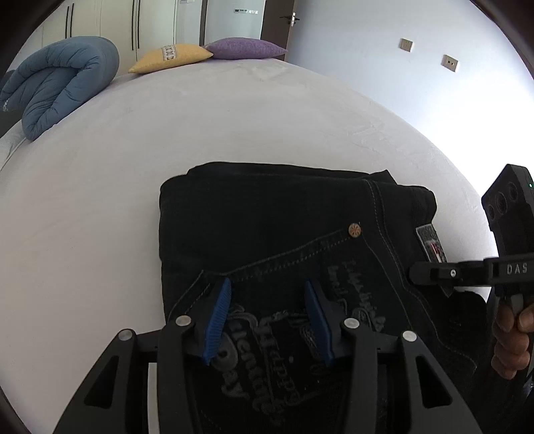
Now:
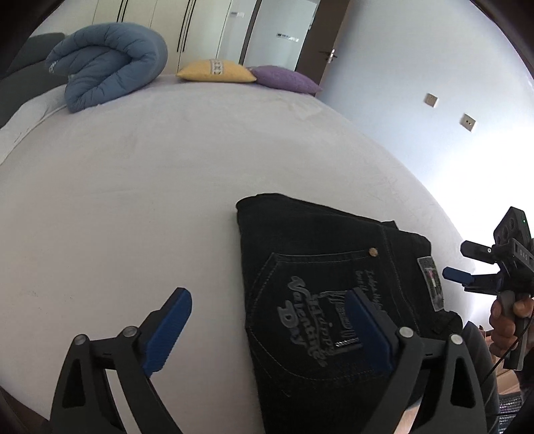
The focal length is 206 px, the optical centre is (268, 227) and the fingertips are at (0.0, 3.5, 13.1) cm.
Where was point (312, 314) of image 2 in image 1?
[260, 347]
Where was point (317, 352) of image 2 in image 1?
[270, 404]
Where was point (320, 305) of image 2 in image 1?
[274, 332]
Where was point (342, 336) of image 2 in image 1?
[312, 374]
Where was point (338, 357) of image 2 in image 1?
[305, 405]
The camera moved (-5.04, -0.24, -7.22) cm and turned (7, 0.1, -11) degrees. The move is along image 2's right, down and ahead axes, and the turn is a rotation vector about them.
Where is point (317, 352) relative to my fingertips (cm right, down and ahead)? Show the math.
In image 1: (270, 404)
Lens distortion: too large to triangulate
Depth by eye ≈ 12.8 cm
Right of the camera ≈ 3.6 cm
Down from the camera ≈ 9.1 cm
From the fingertips = (right, down, depth) - fingertips = (3.6, 9.1, 12.8) - (0.0, 3.5, 13.1) = (3.6, 5.6, -0.3) cm
Would the fingertips close on that exact spot? no
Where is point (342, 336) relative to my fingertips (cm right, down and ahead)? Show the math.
In image 1: (312, 374)
Lens distortion: too large to triangulate
Depth by eye ≈ 13.8 cm
Right of the camera ≈ 5.8 cm
Down from the camera ≈ 8.5 cm
From the fingertips = (right, down, depth) - fingertips = (5.8, 8.5, 13.8) - (0.0, 3.5, 13.1) = (5.8, 5.0, 0.7) cm
Would the fingertips close on that exact spot? no
